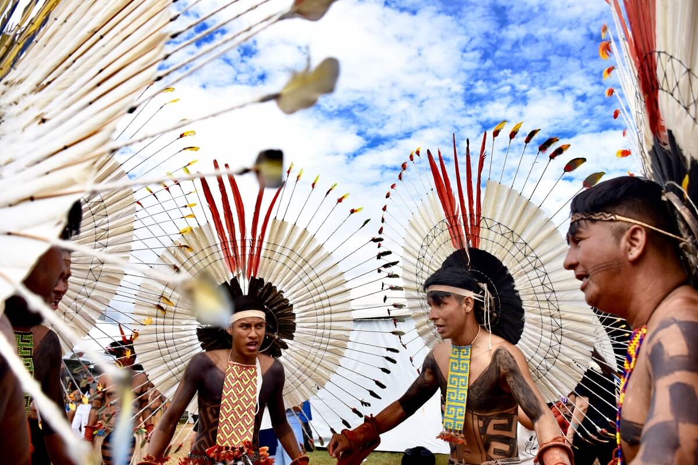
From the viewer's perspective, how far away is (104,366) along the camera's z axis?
0.64 metres

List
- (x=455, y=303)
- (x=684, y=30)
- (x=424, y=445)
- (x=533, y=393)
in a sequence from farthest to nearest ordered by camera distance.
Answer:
(x=424, y=445) → (x=455, y=303) → (x=533, y=393) → (x=684, y=30)

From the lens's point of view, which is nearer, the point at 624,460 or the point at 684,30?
the point at 684,30

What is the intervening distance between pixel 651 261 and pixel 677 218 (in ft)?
0.57

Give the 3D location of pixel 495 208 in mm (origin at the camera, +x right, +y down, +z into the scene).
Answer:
(1140, -183, 4004)

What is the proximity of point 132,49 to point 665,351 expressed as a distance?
5.24ft

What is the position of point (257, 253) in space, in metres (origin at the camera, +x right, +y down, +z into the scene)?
(-0.74, 0.17, 4.22)

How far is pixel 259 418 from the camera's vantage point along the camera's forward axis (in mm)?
3896

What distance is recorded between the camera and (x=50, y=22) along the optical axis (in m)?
1.22

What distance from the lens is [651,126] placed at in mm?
1800

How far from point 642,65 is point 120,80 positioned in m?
1.63

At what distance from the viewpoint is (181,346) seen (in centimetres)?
419

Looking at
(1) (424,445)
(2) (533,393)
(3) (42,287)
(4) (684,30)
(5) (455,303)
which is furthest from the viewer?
(1) (424,445)

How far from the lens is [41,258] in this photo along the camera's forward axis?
1676 mm

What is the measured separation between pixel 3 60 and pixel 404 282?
3782 mm

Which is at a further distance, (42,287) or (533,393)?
(533,393)

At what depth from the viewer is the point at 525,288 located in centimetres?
392

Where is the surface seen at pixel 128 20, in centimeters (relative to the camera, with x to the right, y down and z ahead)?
(-49, -47, 114)

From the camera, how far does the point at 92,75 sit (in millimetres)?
1062

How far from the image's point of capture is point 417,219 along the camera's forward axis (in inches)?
177

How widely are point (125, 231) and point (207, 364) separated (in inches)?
45.4

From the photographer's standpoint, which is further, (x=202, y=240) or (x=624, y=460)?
(x=202, y=240)

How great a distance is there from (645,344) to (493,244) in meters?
2.45
